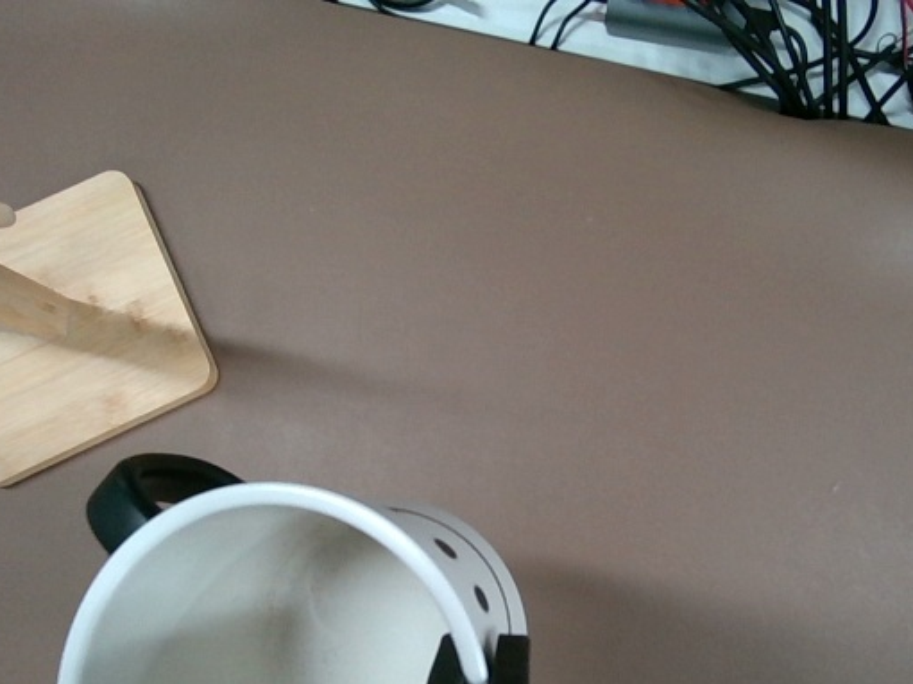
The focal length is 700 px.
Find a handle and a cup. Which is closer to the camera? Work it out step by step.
Handle: pixel (151, 493), depth ~ 17.9 cm
Cup: pixel (280, 663), depth ~ 20.1 cm
Comparison: 17.9 < 20.1
Closer: handle
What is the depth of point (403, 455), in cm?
43.4
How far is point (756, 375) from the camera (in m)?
0.440
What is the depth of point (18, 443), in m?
0.424
